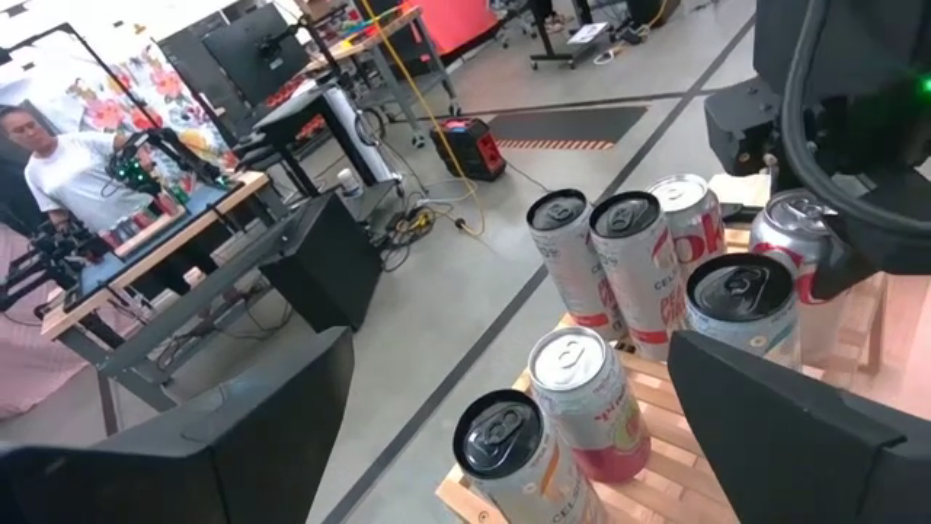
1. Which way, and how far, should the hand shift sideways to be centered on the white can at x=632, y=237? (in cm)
right by 10.6 cm
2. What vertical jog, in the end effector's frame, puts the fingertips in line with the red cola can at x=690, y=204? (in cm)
down by 2.8 cm
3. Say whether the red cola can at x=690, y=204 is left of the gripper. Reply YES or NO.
NO
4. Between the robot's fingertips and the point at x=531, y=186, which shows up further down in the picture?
the robot's fingertips
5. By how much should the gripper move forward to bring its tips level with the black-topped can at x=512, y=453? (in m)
0.102 m
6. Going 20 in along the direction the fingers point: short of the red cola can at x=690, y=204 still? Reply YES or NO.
NO
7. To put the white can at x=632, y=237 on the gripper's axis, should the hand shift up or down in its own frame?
down
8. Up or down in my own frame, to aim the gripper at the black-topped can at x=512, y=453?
down
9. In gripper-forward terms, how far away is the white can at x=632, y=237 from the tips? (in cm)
23.0 cm
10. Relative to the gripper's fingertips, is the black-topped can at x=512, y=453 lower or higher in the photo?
lower
